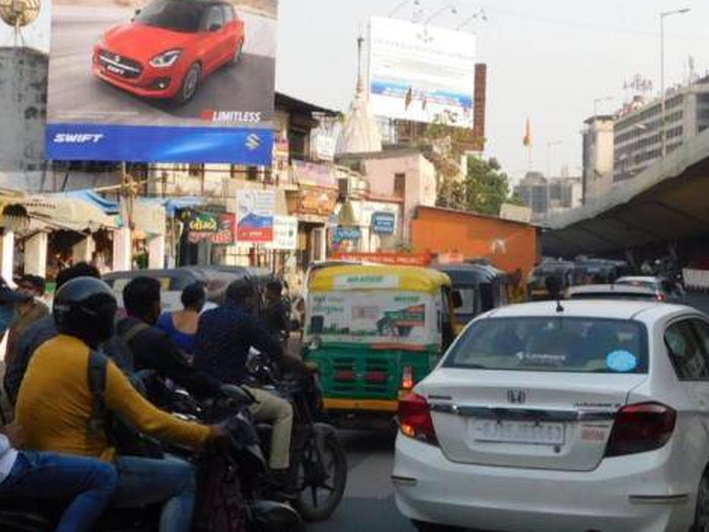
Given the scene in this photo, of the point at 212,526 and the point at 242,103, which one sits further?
the point at 242,103

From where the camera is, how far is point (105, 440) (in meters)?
4.67

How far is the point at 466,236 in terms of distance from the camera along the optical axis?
38129 mm

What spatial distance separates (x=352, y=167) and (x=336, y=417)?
57.4 meters

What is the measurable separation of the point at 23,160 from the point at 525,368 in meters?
35.3

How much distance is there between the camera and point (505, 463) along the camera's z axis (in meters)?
6.38

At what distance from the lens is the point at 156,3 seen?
3336 cm

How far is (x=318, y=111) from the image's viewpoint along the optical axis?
1855 inches

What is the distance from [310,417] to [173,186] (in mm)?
31119

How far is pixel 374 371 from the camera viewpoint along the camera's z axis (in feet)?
36.7

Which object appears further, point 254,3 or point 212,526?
point 254,3

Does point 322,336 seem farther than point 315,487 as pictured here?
Yes

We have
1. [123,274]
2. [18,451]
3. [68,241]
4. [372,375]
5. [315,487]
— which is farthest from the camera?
[68,241]

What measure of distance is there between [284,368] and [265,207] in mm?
22303

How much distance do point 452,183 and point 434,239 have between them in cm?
4235

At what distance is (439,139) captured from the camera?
78697mm

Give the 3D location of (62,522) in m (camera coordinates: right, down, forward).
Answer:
(-1.09, 0.96, 4.27)

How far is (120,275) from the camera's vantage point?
708 inches

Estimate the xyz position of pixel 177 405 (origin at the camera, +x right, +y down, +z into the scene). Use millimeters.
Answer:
(-878, 695, 5750)

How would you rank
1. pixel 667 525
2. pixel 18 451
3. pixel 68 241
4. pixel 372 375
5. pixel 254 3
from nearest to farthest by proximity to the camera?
pixel 18 451, pixel 667 525, pixel 372 375, pixel 68 241, pixel 254 3

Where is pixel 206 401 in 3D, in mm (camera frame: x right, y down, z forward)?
(-780, 712, 6105)

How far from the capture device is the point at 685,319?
770 cm

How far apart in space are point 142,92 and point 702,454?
94.3 ft
